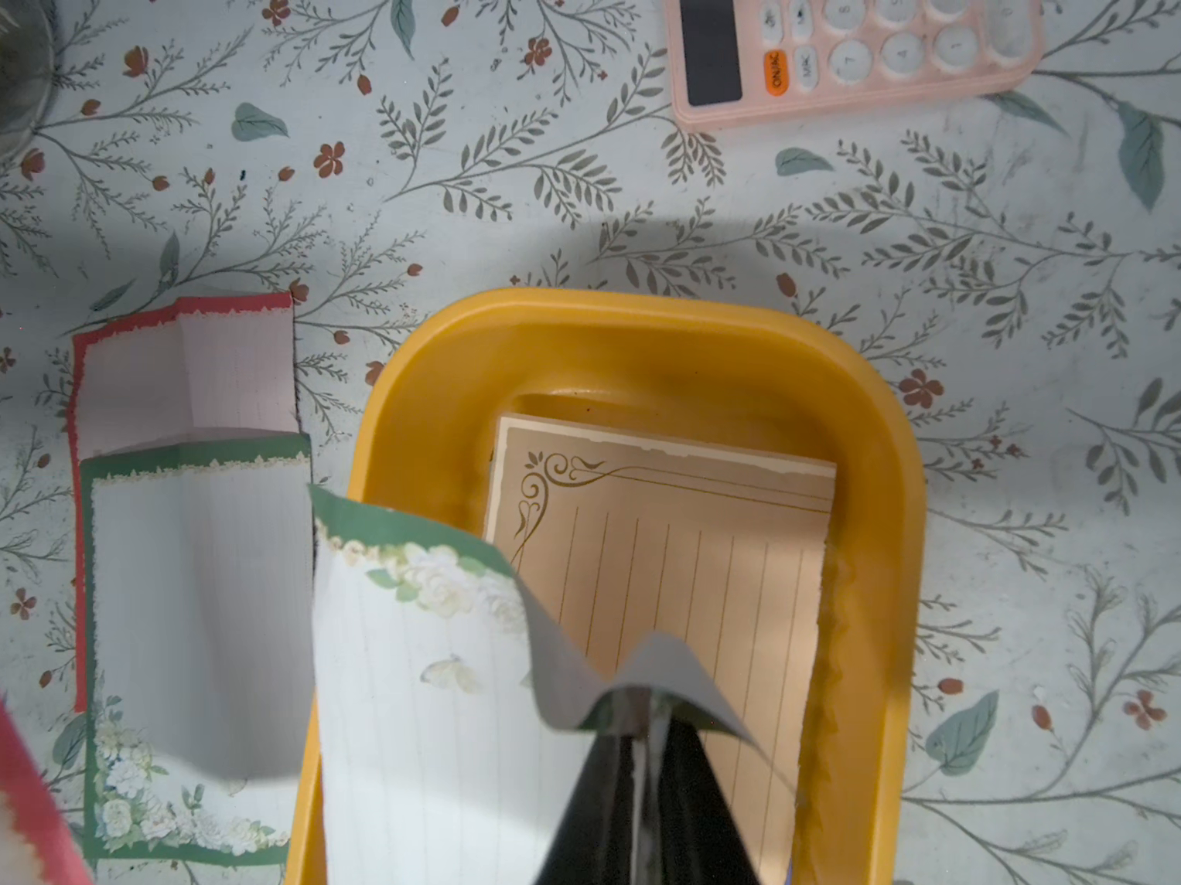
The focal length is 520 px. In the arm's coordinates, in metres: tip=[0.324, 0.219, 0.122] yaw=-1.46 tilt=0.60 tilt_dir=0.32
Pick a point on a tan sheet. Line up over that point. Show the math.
Tan sheet: pixel (704, 563)
Going straight down, the gripper lands at: (657, 753)
Error right in the image ≈ 0.004 m
Error up in the image ≈ 0.026 m
Image right, in the arm's axes = (cos(yaw), sin(yaw)) = (cos(-1.46), sin(-1.46)) = (0.111, -0.994)
Image up, in the arm's axes = (-sin(yaw), cos(yaw)) = (0.994, 0.111)
Move = error right * image right + error up * image up = 0.004 * (0.111, -0.994) + 0.026 * (0.994, 0.111) = (0.026, -0.001) m
Target = tip + move = (0.324, 0.219) + (0.026, -0.001) = (0.350, 0.218) m
Length of the move = sqrt(0.026^2 + (-0.001)^2) = 0.026 m
Lined up before the move (within 0.02 m)? 0.026 >= 0.02, so no
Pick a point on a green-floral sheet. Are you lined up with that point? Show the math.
Green-floral sheet: pixel (414, 723)
Going straight down, the gripper lands at: (657, 753)
Error right in the image ≈ -0.055 m
Error up in the image ≈ -0.002 m
Image right, in the arm's axes = (cos(yaw), sin(yaw)) = (cos(-1.46), sin(-1.46)) = (0.111, -0.994)
Image up, in the arm's axes = (-sin(yaw), cos(yaw)) = (0.994, 0.111)
Move = error right * image right + error up * image up = -0.055 * (0.111, -0.994) + (-0.002) * (0.994, 0.111) = (-0.008, 0.054) m
Target = tip + move = (0.324, 0.219) + (-0.008, 0.054) = (0.316, 0.273) m
Length of the move = sqrt((-0.008)^2 + 0.054^2) = 0.055 m
Lined up (within 0.02 m)? 0.055 >= 0.02, so no
